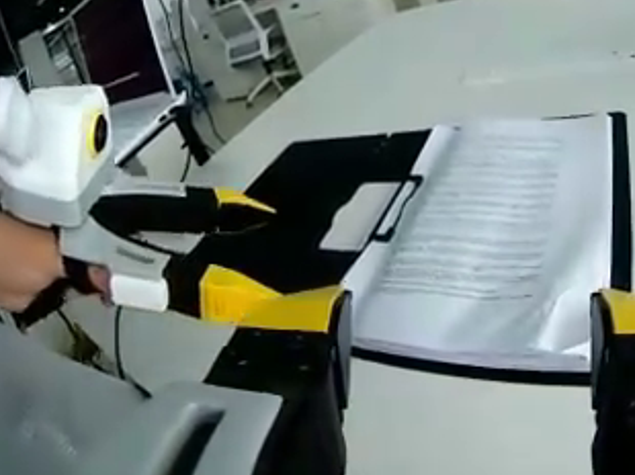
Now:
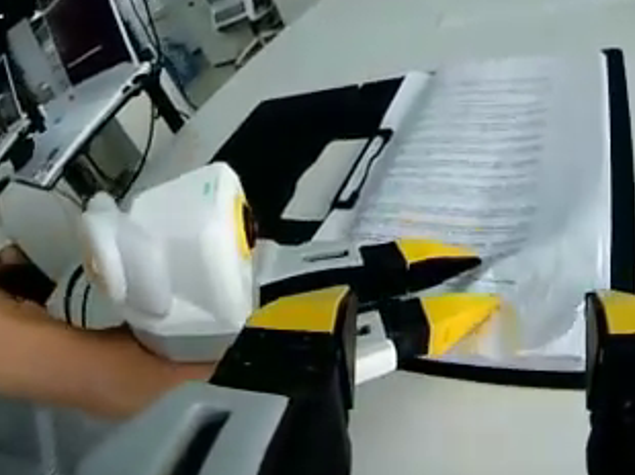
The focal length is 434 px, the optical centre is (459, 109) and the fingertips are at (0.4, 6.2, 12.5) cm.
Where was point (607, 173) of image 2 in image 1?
[609, 215]
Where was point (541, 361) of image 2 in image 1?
[551, 362]
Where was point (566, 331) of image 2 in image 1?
[576, 342]
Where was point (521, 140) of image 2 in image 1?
[538, 187]
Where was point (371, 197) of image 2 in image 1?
[406, 232]
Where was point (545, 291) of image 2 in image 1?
[557, 307]
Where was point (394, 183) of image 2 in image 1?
[425, 218]
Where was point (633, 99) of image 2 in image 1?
[634, 154]
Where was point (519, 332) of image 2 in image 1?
[532, 340]
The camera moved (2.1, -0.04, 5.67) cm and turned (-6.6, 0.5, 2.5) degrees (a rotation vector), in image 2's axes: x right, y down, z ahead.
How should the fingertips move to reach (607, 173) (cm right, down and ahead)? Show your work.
Match in image 1: (609, 215)
Lens distortion: too large to triangulate
Estimated depth ≈ 27.4 cm
Right of the camera ≈ 9.8 cm
Down from the camera ≈ 4.2 cm
From the fingertips = (right, down, depth) - fingertips = (9.8, 4.2, 27.4) - (0.4, 6.2, 12.5) = (9.4, -2.0, 14.9) cm
Between the fingers? no
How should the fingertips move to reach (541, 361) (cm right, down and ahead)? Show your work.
Match in image 1: (551, 362)
Lens distortion: too large to triangulate
Estimated depth ≈ 18.4 cm
Right of the camera ≈ 4.0 cm
Down from the camera ≈ 12.3 cm
From the fingertips = (right, down, depth) - fingertips = (4.0, 12.3, 18.4) - (0.4, 6.2, 12.5) = (3.6, 6.1, 5.9) cm
Between the fingers? no
